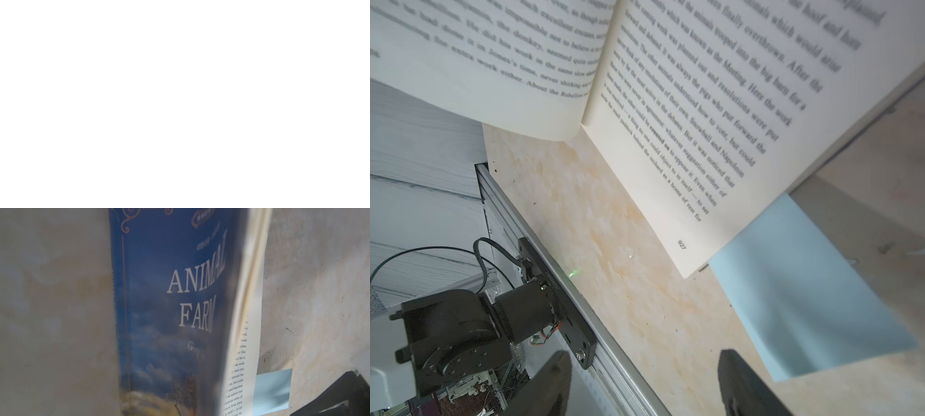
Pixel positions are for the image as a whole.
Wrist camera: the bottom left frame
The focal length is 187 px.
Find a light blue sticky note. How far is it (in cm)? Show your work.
Position in the image: (273, 395)
Edge pixels: (270, 413), (274, 371)
Size in pixels = √((274 - 270)² + (413 - 371)²) = 42 px
Real size ≈ 5.5 cm
Depth = focal length × real size / size in pixels = 187 × 5.5 / 42 = 24.5 cm
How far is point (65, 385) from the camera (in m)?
0.116
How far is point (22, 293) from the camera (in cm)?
9.8
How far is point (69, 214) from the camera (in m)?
0.105
